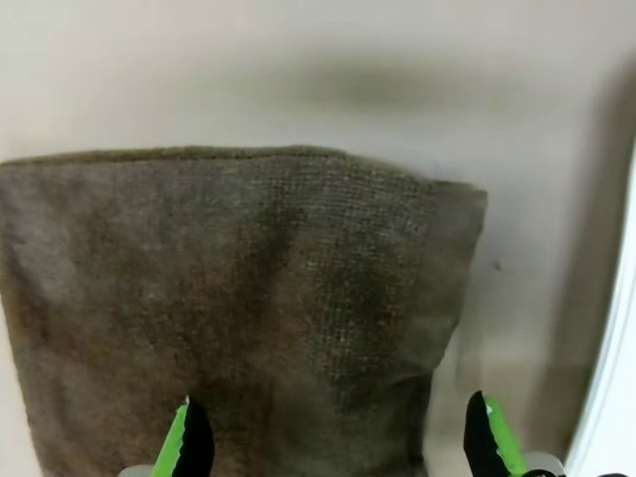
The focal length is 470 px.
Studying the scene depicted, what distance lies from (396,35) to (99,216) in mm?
109

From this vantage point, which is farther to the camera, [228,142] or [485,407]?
[228,142]

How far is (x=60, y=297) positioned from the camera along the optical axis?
14.9 centimetres

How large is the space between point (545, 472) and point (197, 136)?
0.133 m

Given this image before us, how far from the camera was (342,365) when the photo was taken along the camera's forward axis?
134 millimetres

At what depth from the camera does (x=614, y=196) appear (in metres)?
0.138

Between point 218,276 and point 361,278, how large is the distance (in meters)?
0.043

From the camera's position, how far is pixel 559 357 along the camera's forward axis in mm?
149

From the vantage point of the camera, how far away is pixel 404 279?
13.2 cm

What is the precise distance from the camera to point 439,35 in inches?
5.27

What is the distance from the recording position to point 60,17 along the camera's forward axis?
0.139m

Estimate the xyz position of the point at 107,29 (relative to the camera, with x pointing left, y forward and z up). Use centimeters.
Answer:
(7.0, 13.9, 7.1)

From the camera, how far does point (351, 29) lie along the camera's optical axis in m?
0.135

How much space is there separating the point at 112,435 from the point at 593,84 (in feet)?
0.686

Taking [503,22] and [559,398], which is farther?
[559,398]

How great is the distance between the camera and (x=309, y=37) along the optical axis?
0.137 metres

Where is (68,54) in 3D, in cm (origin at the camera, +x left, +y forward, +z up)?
(8.6, 14.1, 6.5)

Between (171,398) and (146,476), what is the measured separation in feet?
0.165

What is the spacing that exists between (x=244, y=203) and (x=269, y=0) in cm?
6.4

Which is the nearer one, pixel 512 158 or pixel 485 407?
pixel 485 407

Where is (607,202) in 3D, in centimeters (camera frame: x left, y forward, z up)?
(-9.6, 13.9, 1.3)
